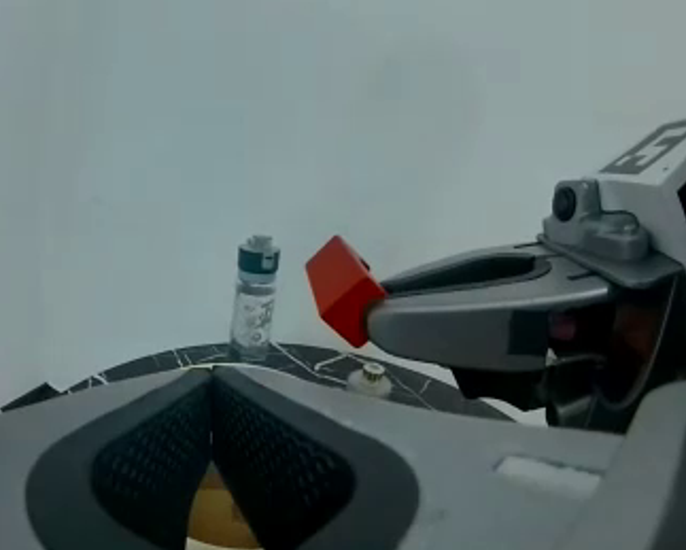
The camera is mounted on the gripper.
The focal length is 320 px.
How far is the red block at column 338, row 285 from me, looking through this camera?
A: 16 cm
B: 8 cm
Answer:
A
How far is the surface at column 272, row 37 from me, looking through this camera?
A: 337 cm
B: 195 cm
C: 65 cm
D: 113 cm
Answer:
C
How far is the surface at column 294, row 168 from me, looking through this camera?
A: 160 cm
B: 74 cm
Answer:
B
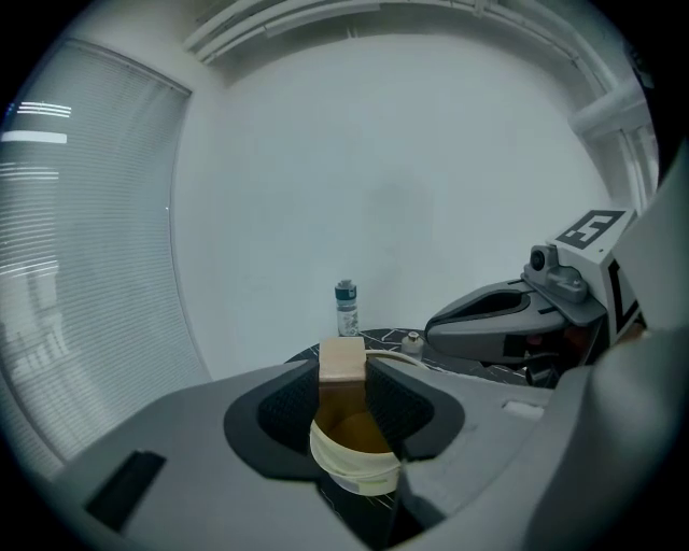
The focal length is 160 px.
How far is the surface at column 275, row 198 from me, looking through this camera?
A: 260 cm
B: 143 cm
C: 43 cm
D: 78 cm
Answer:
D
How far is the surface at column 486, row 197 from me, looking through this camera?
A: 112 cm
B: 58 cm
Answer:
B
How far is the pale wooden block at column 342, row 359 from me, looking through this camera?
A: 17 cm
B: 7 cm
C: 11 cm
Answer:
C
